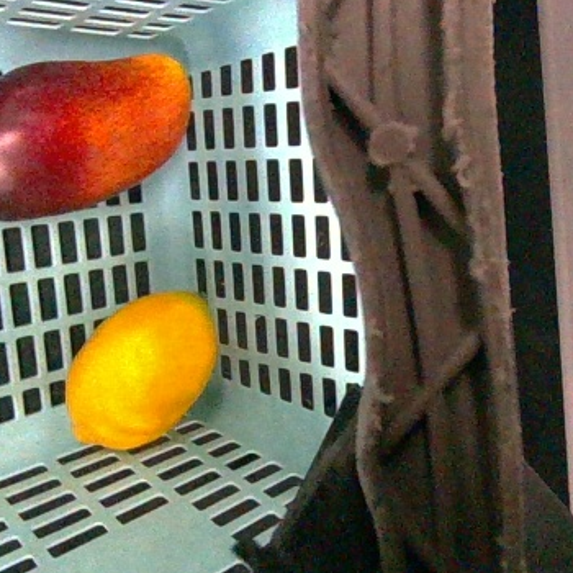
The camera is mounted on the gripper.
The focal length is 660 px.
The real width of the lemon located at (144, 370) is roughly 6 centimetres.
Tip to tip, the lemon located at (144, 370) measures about 9 centimetres.
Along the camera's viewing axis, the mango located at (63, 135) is 27 centimetres out.
